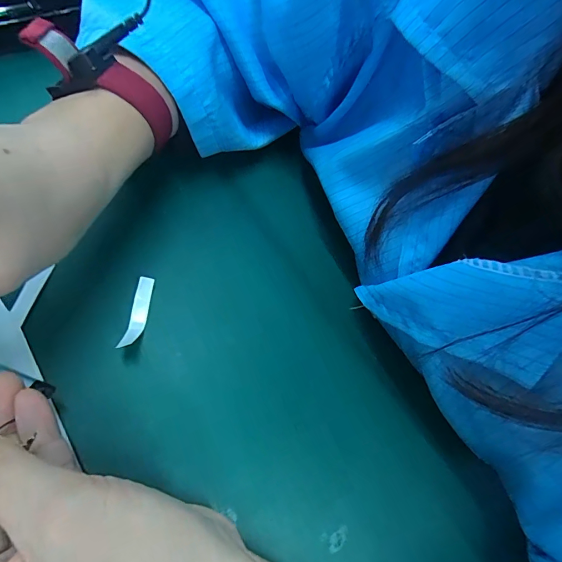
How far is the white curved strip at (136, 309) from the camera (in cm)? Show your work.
Edges: (150, 277), (127, 346)
Physical size ~ 3.9 cm
Size in pixels = sqrt((150 - 127)**2 + (346 - 277)**2) = 73 px
Focal length ~ 390 px
Depth = focal length * physical size / size in pixels = 390 * 3.9 / 73 = 20.8 cm
